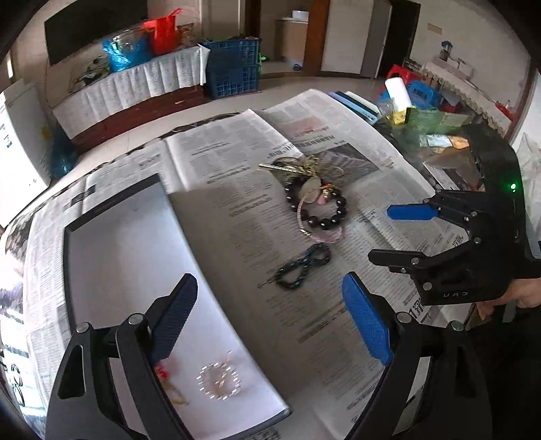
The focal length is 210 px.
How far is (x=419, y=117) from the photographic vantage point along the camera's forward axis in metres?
0.272

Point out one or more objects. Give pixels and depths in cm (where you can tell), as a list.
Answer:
- flat white tray [128,257]: 21.0 cm
- pearl ring brooch [218,381]
- blue crate [234,72]: 133.1 cm
- dark blue-black twisted bracelet [302,266]
- white roll [399,93]: 36.2 cm
- covered bench [135,88]: 99.6 cm

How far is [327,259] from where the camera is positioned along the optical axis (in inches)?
8.68

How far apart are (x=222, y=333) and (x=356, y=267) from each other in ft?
0.523

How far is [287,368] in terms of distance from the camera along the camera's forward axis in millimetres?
157

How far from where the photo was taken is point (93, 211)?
206 mm

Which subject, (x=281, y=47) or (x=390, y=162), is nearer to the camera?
(x=390, y=162)

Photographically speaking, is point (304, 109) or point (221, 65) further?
point (221, 65)

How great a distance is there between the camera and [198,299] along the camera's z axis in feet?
0.630

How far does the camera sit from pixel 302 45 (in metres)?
1.955

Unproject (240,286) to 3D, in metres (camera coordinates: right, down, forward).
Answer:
(-0.027, 0.065, 0.202)

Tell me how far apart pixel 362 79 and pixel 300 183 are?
326.1cm

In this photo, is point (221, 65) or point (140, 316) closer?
point (140, 316)

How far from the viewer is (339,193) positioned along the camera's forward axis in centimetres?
26.5

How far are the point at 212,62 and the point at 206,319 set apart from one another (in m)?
1.670

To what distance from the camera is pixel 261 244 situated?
230 millimetres

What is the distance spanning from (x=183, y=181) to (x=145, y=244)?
110 millimetres

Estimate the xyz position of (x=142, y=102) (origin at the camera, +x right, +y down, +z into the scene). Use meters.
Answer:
(-0.899, -0.863, 1.110)
